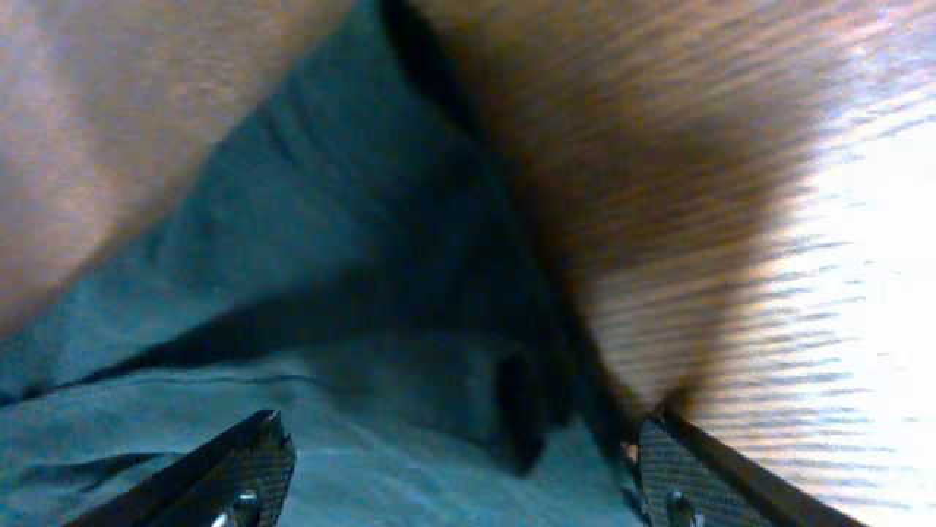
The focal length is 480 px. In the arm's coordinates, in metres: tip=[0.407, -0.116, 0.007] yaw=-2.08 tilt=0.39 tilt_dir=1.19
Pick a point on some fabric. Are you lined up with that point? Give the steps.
Fabric: at (332, 297)
Going straight down, the gripper lands at: (481, 401)
Error right in the image ~ -0.037 m
Error up in the image ~ 0.016 m
Image right, in the arm's axes = (cos(yaw), sin(yaw)) = (cos(-2.08), sin(-2.08)) = (-0.487, -0.873)
Image up, in the arm's axes = (-sin(yaw), cos(yaw)) = (0.873, -0.487)
Move = error right * image right + error up * image up = -0.037 * (-0.487, -0.873) + 0.016 * (0.873, -0.487) = (0.032, 0.025) m
New position = tip + move = (0.407, -0.116) + (0.032, 0.025) = (0.439, -0.091) m
Length of the move = sqrt(0.032**2 + 0.025**2) = 0.041 m
Lined up (within 0.02 m)? 0.041 >= 0.02, so no
